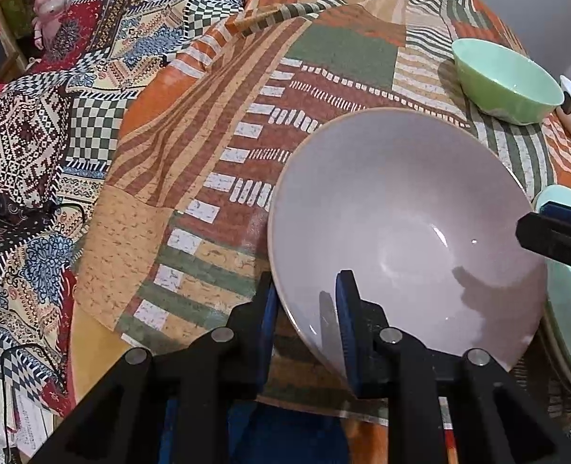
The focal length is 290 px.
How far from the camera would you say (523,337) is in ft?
0.325

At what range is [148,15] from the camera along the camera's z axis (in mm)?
387

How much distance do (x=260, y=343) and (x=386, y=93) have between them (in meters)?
0.240

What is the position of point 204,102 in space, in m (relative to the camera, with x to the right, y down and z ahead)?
(-0.072, -0.110, 0.227)

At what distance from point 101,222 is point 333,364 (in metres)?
0.178

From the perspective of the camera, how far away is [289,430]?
0.120m

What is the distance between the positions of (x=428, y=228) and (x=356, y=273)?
0.190ft

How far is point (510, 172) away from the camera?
5.21 inches

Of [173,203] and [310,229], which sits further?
[173,203]

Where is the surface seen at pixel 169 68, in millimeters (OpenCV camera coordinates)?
(-148, -194, 296)

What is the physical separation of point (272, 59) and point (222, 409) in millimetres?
275

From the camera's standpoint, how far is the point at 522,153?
0.197m

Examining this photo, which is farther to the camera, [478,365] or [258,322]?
[258,322]

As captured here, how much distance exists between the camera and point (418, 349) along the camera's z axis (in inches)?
2.73

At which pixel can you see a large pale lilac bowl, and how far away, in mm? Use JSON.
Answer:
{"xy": [405, 232], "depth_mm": 164}

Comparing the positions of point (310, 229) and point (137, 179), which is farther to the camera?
point (137, 179)

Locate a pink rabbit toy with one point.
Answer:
[49,4]

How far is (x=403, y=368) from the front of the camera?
6.3 cm

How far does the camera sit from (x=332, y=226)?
0.149m
